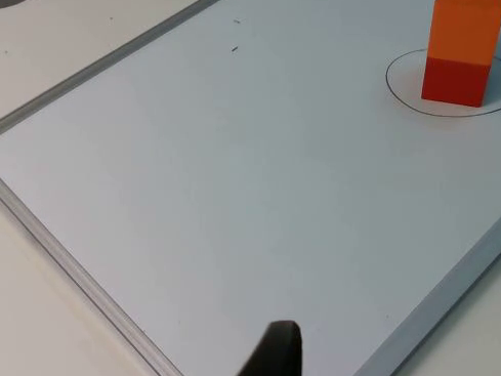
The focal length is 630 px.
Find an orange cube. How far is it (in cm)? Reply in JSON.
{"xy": [470, 13], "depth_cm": 45.3}
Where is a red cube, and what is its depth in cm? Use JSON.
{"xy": [456, 81], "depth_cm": 50.7}
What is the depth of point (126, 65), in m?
0.593
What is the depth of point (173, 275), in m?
0.443
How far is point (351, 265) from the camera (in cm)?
43.9
